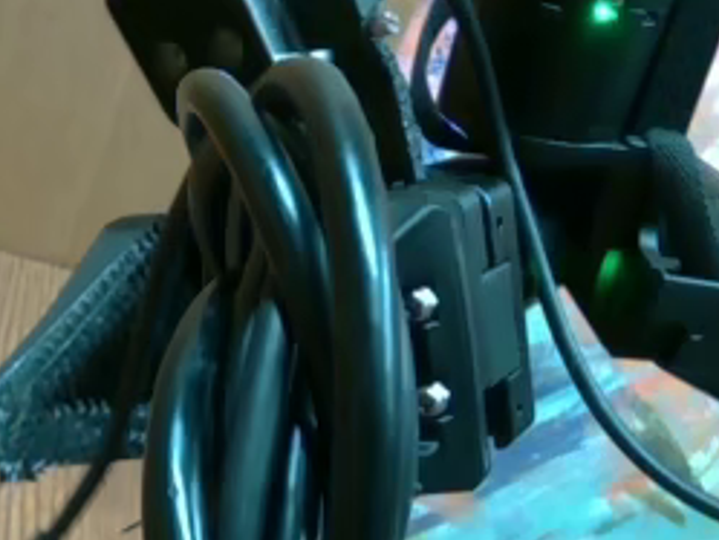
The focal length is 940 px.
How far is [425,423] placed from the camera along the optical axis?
0.662 ft

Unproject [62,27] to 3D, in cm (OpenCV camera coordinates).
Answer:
(-24.9, -20.1, 78.4)

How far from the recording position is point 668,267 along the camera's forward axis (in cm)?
29.4

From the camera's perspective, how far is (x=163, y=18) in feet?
0.728

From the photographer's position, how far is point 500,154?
0.275 m

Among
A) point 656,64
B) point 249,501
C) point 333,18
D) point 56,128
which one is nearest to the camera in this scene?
point 249,501

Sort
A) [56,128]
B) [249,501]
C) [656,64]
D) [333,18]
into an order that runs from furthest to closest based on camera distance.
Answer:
[56,128]
[656,64]
[333,18]
[249,501]

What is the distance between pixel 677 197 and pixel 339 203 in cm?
23.4

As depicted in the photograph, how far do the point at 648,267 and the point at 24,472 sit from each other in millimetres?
193

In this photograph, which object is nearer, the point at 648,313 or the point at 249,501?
the point at 249,501

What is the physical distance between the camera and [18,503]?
0.612 metres

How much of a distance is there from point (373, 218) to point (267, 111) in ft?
0.057

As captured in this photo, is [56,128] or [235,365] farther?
[56,128]

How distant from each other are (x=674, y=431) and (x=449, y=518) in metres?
0.305

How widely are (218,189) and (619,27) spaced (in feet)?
0.667

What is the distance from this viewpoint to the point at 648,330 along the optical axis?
298 mm

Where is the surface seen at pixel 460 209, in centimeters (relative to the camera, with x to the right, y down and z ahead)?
(2.0, -1.2, 19.7)

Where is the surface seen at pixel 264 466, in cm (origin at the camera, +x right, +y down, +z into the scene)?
(-0.8, 1.7, 8.1)

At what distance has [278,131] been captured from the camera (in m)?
0.088

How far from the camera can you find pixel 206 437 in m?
0.082

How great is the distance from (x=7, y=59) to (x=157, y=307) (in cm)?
63.8

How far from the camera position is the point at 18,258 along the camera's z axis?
2.866 feet
